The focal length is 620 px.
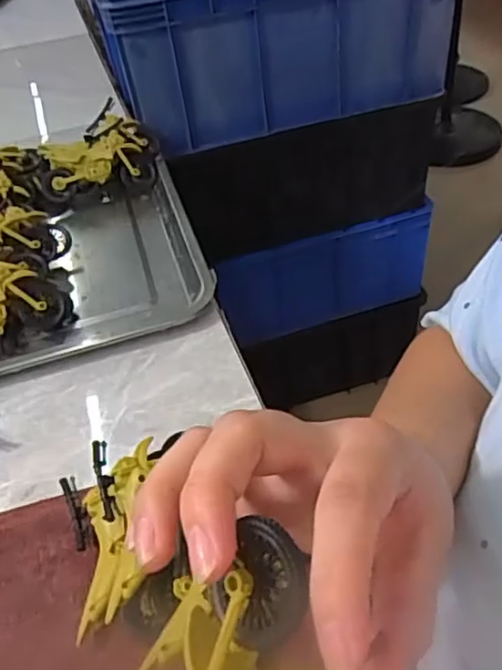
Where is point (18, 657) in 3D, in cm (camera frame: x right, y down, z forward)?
(-12.5, 17.3, 35.8)

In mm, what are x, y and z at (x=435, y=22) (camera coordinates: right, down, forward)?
(296, -505, 942)

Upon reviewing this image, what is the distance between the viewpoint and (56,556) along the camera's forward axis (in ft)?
1.29

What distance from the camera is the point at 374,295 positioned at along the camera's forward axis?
1.33 meters

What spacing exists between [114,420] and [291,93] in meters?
0.66

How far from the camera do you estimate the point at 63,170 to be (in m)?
0.69

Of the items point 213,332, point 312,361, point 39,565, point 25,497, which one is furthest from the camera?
point 312,361

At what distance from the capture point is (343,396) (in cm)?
152.8

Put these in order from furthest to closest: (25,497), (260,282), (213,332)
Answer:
(260,282)
(213,332)
(25,497)

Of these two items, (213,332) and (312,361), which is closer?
(213,332)

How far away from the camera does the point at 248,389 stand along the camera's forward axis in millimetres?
486

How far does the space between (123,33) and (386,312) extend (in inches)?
32.29

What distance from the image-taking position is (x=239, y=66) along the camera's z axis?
0.89 meters

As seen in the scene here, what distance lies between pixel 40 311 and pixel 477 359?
1.199 ft

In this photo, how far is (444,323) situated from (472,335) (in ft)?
0.17

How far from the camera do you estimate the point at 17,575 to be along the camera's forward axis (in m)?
0.39

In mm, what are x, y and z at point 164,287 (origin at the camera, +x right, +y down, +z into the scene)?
(-80, -47, 585)

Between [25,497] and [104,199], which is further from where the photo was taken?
[104,199]

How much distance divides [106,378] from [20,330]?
103 millimetres

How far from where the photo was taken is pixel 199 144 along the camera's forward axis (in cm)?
94.7

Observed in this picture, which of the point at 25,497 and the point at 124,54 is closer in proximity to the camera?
the point at 25,497

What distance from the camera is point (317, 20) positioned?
0.87 m

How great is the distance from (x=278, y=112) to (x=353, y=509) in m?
0.88
